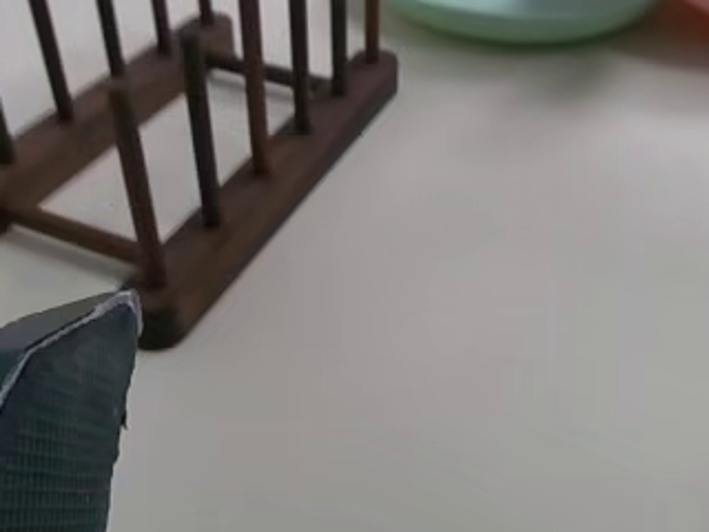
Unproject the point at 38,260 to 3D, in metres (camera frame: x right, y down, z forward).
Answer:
(-0.124, -0.002, 0.343)

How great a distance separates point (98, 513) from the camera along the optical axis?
0.089 metres

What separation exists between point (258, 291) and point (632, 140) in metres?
0.196

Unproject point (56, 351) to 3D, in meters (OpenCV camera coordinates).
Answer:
(-0.028, 0.008, 0.081)

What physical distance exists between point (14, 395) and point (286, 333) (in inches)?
9.32

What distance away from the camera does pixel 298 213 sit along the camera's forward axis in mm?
364

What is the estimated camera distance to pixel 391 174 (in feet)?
1.272

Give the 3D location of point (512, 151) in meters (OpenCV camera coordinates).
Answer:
(0.073, -0.053, 0.400)

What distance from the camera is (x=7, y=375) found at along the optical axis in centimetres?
7.3

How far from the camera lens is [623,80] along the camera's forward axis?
0.449 meters

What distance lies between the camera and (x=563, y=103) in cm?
43.3

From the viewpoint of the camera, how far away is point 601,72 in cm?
45.7

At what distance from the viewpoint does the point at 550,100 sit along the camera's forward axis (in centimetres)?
43.6

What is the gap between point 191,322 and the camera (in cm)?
30.6

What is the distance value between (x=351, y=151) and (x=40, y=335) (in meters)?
0.328
